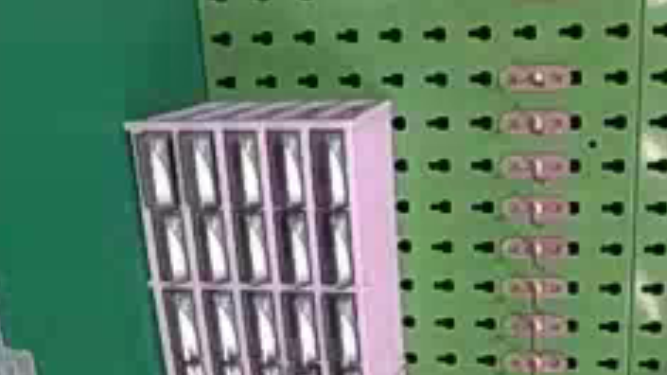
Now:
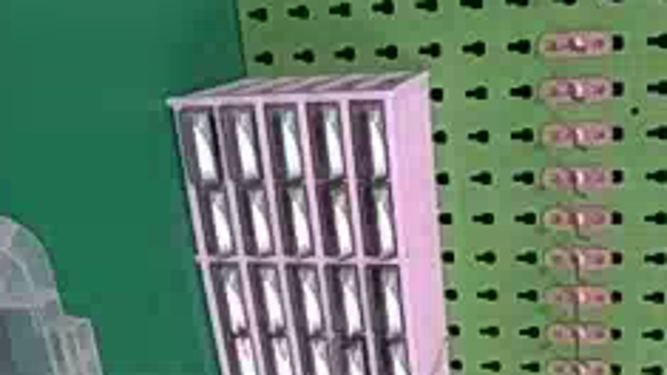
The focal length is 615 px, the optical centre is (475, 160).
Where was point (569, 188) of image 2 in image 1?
[526, 218]
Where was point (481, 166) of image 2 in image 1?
[441, 194]
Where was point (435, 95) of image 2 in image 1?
[397, 123]
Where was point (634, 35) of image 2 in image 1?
[591, 71]
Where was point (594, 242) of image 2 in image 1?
[551, 272]
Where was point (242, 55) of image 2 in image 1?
[205, 78]
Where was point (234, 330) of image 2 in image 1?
[185, 358]
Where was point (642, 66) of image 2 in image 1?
[600, 101]
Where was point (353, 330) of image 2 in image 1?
[308, 359]
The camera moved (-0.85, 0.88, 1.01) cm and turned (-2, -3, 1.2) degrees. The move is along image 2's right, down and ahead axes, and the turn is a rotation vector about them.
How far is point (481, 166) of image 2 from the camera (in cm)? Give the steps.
In image 1: (441, 194)
Lens distortion: small
With the camera's turn undone = (441, 194) rotated by (2, 3, -1.2) degrees = (474, 173)
Shift in x = 474 − 481 = -7 px, too small to triangulate
Depth ≈ 71.6 cm
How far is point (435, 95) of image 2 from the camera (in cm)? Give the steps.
In image 1: (397, 123)
Lens distortion: small
With the camera's turn undone = (397, 123) rotated by (2, 3, -1.2) degrees = (428, 103)
Shift in y = 103 − 95 = 8 px, too small to triangulate
Depth ≈ 70.8 cm
